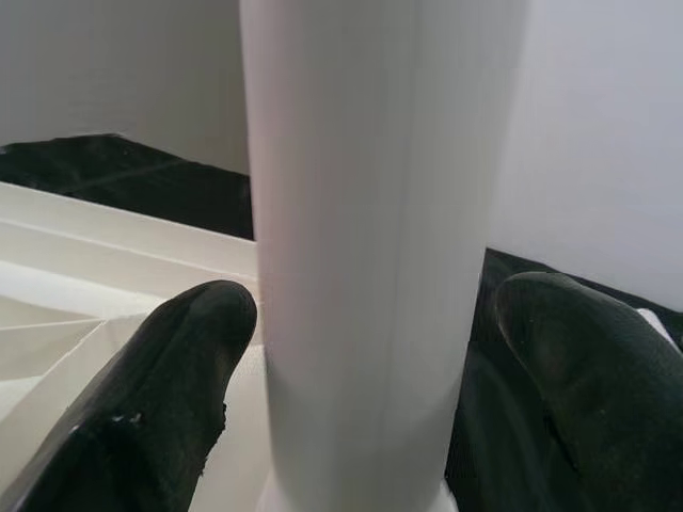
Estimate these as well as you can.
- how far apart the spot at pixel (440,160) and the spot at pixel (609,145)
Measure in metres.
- Roughly 0.386 metres.
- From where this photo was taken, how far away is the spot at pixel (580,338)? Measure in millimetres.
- Roughly 73 millimetres.
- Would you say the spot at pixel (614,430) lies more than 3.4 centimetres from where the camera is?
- Yes.
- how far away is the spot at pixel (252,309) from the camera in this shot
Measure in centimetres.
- Roughly 9.1 centimetres.
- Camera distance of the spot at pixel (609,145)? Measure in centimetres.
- Roughly 37.3 centimetres.
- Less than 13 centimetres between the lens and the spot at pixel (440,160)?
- Yes.
